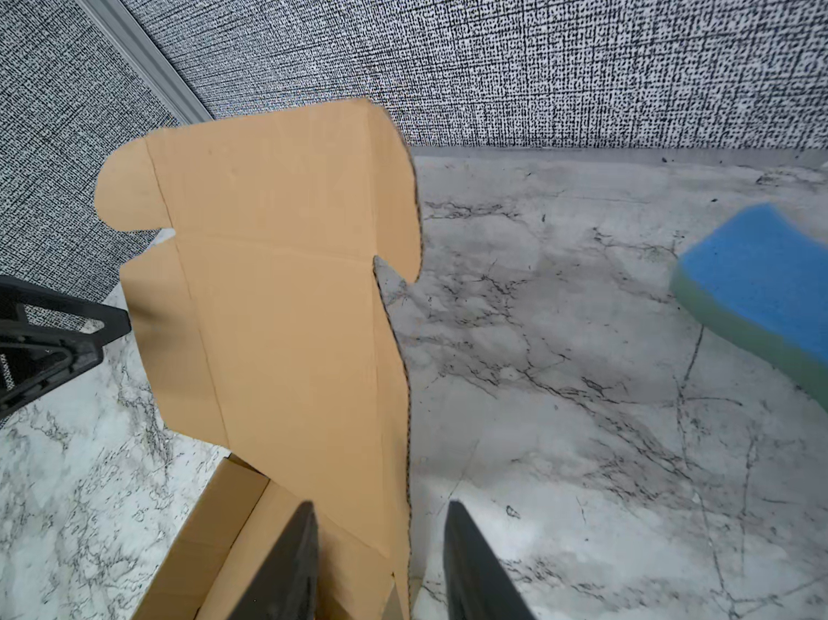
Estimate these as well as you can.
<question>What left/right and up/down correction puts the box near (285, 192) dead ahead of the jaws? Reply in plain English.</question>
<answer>3.5 centimetres left and 6.2 centimetres up in the gripper's own frame.</answer>
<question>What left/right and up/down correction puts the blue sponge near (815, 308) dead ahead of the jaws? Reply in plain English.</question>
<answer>22.2 centimetres right and 0.5 centimetres up in the gripper's own frame.</answer>
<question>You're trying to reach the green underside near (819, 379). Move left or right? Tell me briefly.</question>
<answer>I'm going with right.</answer>
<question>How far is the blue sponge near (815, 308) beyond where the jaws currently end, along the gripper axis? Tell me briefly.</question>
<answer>The blue sponge near (815, 308) is 10.3 centimetres ahead.</answer>
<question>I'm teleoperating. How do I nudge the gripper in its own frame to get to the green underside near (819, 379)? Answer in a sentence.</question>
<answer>The gripper should go 22.2 centimetres right, 2.4 centimetres down and 8.7 centimetres forward.</answer>
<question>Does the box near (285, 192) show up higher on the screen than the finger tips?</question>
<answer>Yes.</answer>
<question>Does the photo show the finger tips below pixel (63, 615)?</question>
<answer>No.</answer>
